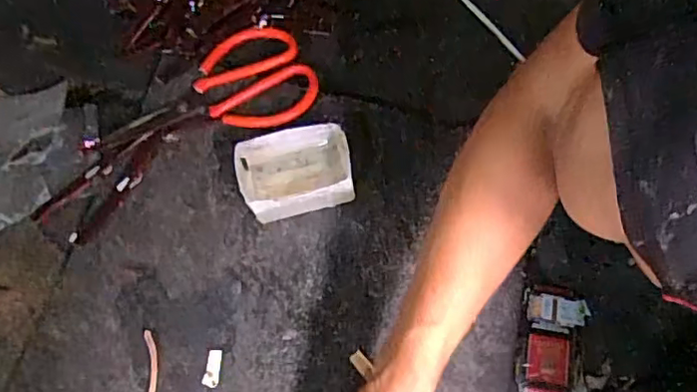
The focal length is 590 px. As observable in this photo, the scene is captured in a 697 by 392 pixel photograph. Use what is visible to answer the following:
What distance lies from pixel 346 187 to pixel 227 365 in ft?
0.629

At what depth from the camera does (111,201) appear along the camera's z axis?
0.596m

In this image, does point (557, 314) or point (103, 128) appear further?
point (103, 128)

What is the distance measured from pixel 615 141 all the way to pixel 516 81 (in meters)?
0.199

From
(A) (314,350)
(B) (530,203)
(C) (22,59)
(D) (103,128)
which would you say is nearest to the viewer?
(B) (530,203)

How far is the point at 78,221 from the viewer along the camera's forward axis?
59.8cm

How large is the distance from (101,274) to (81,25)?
0.293m

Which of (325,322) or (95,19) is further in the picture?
(95,19)

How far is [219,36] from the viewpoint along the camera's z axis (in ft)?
2.178

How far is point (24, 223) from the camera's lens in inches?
24.10

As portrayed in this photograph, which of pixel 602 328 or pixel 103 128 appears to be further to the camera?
pixel 103 128

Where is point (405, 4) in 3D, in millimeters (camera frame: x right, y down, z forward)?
(69, -221, 704)

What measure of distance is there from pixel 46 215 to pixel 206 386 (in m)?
0.229

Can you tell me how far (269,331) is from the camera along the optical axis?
21.51 inches

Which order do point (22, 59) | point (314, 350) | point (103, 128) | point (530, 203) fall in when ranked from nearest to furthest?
point (530, 203)
point (314, 350)
point (103, 128)
point (22, 59)

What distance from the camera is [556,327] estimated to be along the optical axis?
1.792ft

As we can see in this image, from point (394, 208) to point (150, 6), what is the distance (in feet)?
1.127

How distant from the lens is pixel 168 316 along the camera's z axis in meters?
0.553

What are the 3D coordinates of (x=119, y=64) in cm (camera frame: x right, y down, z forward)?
(-23.1, -13.3, 66.3)

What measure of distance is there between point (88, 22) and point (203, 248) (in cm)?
30.5

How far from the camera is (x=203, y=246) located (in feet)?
1.886

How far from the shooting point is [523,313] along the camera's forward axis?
551mm

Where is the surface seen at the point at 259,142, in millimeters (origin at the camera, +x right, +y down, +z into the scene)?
(-77, -47, 559)
